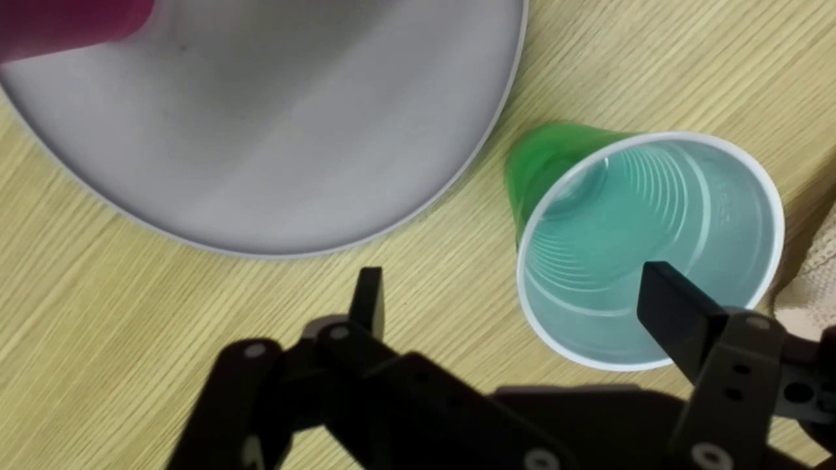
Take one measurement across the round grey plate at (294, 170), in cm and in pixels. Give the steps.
Real span ≈ 24.5 cm
Opposite edges: (31, 129), (491, 129)
Span in pixels = 491 - 31 = 460 px
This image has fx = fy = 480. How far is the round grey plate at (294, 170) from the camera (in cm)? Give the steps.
Depth = focal length * real span / span in pixels = 480 * 24.5 / 460 = 25.6 cm
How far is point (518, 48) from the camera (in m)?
0.240
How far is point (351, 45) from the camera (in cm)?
24.8
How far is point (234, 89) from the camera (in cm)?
25.6
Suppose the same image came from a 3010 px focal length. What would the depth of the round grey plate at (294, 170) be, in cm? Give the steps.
Depth = focal length * real span / span in pixels = 3010 * 24.5 / 460 = 160.3 cm
